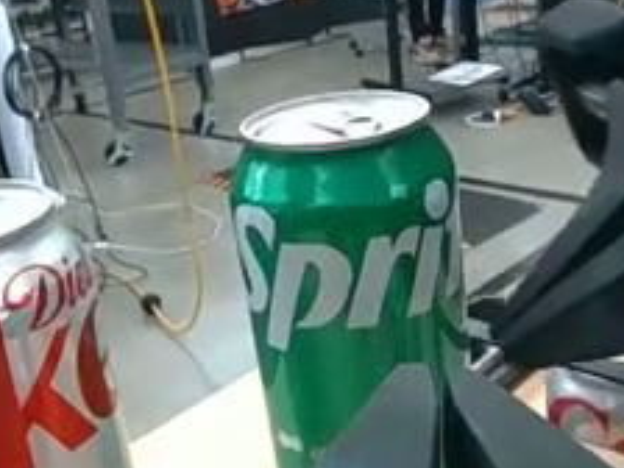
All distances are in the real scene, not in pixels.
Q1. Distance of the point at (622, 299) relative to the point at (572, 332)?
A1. 1.5 cm.

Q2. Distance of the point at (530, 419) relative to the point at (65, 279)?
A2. 14.2 cm.

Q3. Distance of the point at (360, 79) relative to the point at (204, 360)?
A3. 266.4 cm.

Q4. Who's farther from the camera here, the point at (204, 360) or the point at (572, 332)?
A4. The point at (204, 360).

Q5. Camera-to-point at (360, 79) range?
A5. 477.4 cm.

